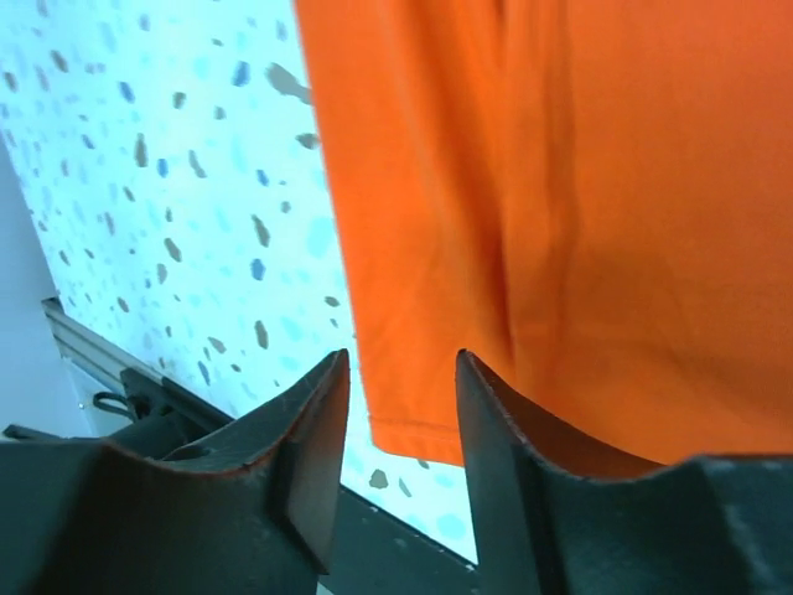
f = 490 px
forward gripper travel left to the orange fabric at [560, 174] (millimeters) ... 50
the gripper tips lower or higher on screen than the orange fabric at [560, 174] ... lower
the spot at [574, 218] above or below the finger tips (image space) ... above
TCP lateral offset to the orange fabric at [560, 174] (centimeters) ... right: 5.1
